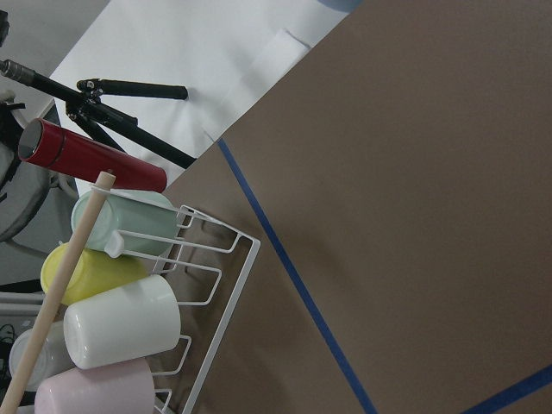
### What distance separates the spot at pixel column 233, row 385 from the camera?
432 mm.

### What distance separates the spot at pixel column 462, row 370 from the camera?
324 mm.

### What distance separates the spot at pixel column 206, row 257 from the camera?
488 mm.

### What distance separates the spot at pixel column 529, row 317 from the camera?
308 mm.

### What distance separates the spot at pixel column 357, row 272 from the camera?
388 mm.

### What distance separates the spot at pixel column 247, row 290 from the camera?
449 mm.

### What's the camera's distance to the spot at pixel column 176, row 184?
549 mm.

